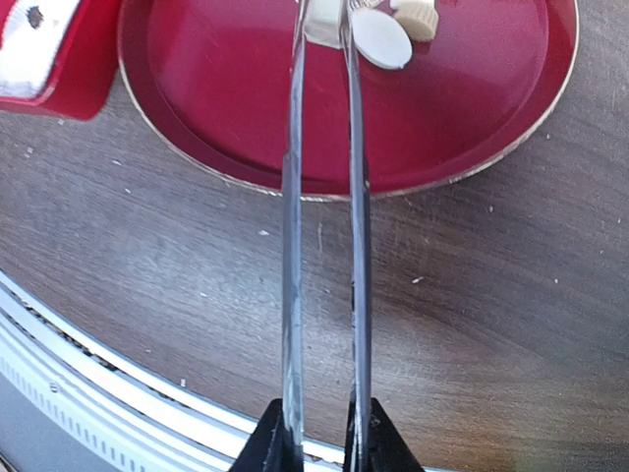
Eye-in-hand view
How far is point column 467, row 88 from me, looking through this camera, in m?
0.165 m from the camera.
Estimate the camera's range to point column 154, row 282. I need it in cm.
Roughly 20.0 cm from the viewpoint.
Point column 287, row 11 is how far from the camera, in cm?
Looks like 17.7 cm.
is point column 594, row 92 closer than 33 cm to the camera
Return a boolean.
True
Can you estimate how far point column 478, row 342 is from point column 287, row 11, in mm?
231 mm or so.
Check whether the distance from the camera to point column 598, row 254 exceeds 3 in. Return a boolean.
True
